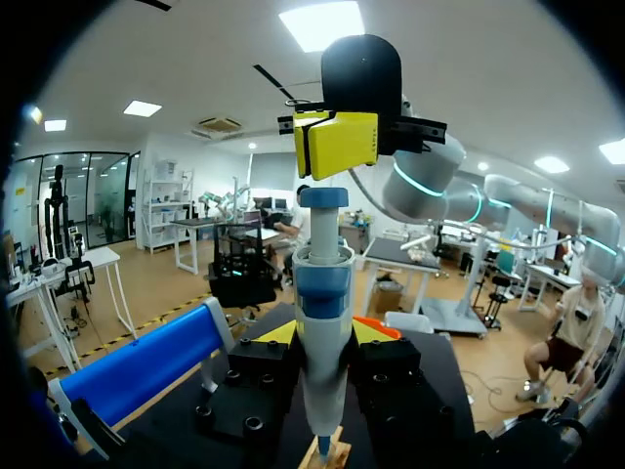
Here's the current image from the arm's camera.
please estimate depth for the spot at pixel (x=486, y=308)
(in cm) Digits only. 227.5
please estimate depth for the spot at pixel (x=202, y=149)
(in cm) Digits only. 435.3
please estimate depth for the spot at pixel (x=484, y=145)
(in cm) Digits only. 247.9
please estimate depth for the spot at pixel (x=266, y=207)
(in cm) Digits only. 583.9
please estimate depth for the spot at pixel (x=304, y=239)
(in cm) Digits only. 258.6
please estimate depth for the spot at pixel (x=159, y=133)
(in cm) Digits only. 305.3
